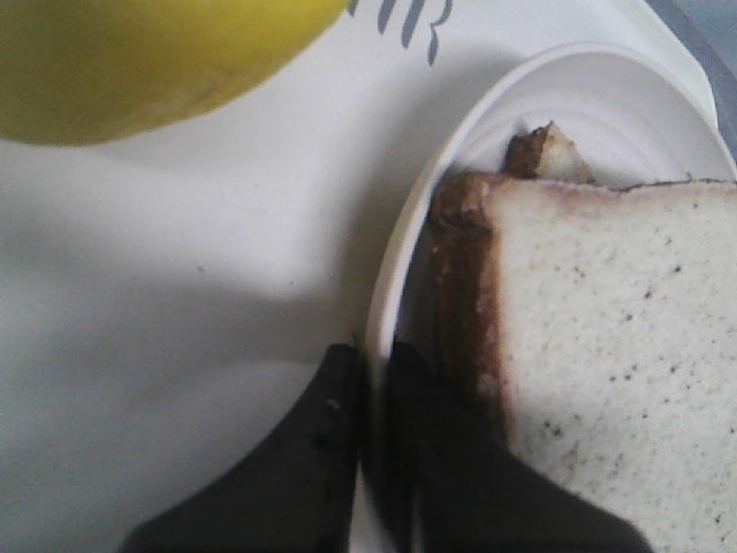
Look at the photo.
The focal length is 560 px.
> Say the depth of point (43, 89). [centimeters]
7.7 centimeters.
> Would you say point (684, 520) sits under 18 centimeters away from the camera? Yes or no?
Yes.
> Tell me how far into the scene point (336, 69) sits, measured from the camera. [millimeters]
The depth is 156 millimeters.
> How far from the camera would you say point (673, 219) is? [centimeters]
I'd say 14.1 centimeters.
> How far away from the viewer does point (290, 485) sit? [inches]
2.7 inches.
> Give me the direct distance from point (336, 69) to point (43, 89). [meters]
About 0.091 meters, straight-line.
